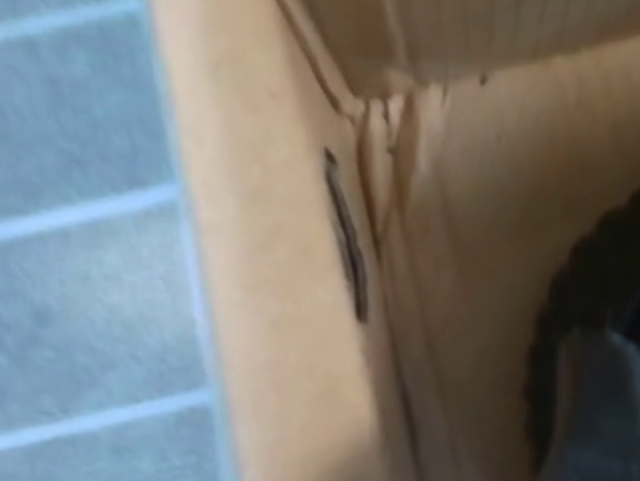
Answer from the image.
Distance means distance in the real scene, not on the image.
- Please determine how far apart pixel (491, 372) and pixel (422, 179) are.
- 3.9 cm
- Please determine how far apart pixel (52, 205) and pixel (28, 464) are.
- 5.0 cm
- Please determine how far apart pixel (625, 10) and pixel (422, 148) are.
- 4.7 cm
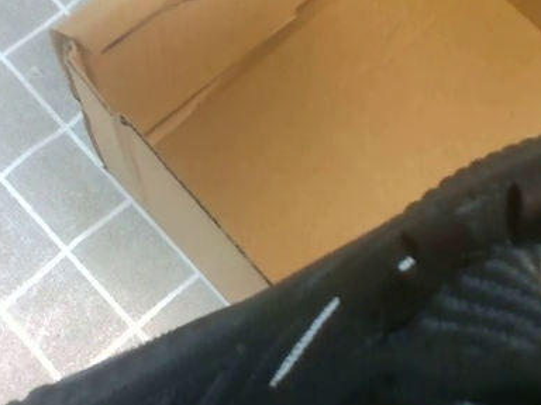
- Please determine how far apart the box floor located at (359, 99) and pixel (517, 49) are.
- 8.1 cm
- Please determine how far apart pixel (13, 144) and pixel (252, 159) are.
- 11.4 cm
- Please determine how far apart pixel (227, 153) and pixel (468, 2) are.
- 14.2 cm
